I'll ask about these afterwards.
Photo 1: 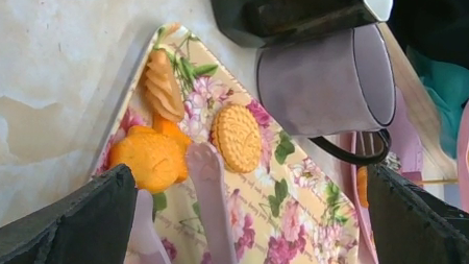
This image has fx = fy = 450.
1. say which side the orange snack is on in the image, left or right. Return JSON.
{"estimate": "left"}
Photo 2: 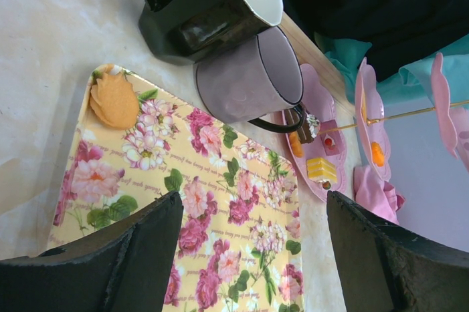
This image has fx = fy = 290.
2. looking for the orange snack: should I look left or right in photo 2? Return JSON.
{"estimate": "right"}
